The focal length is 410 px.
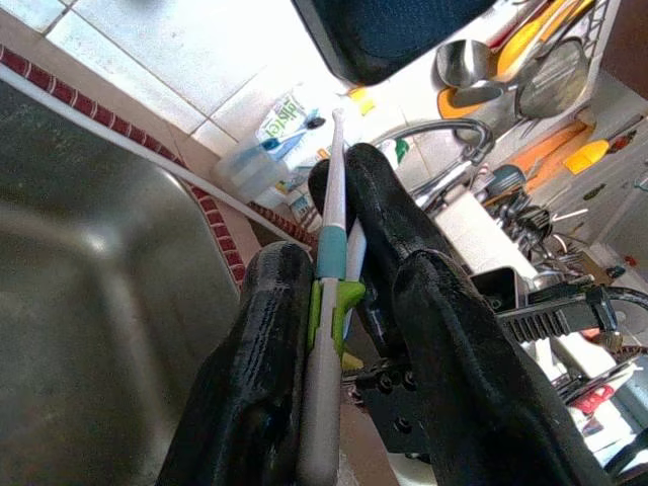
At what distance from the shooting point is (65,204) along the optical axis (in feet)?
1.34

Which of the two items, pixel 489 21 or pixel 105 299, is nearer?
pixel 105 299

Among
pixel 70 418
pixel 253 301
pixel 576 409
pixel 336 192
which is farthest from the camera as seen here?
pixel 576 409

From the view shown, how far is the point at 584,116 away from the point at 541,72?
0.49 metres

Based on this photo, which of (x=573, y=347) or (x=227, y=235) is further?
(x=573, y=347)

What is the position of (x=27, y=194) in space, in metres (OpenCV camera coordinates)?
(-0.281, -0.046, 0.381)

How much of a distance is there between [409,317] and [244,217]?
1.532ft

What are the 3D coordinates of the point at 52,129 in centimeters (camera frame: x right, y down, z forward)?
(-23.1, -9.6, 34.1)

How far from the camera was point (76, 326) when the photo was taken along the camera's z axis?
39.7 centimetres

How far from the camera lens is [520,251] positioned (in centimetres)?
78.0

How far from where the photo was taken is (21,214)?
0.39 metres

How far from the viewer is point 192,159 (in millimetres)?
494

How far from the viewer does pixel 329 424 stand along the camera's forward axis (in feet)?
0.22

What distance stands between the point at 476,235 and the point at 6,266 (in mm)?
739

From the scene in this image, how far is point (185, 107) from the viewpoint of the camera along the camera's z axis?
1.636 ft

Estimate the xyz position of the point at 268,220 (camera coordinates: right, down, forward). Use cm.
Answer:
(-9.1, -3.6, 64.0)

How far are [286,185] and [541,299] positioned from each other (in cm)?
45.9

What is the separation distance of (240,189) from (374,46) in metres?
0.25

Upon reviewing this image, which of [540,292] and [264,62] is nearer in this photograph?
[540,292]

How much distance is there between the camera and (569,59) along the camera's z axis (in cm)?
75.2

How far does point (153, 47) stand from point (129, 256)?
22.5 centimetres

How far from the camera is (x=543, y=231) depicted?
74.2cm

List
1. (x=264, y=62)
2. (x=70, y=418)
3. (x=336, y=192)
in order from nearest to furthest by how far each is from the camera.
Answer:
1. (x=336, y=192)
2. (x=70, y=418)
3. (x=264, y=62)
